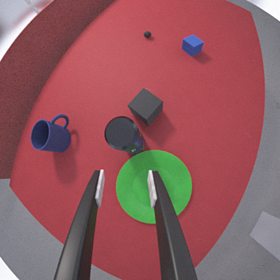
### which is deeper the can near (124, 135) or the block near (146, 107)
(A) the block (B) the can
A

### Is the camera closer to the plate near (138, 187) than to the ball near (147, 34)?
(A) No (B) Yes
B

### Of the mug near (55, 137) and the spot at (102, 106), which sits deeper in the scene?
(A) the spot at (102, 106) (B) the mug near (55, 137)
A

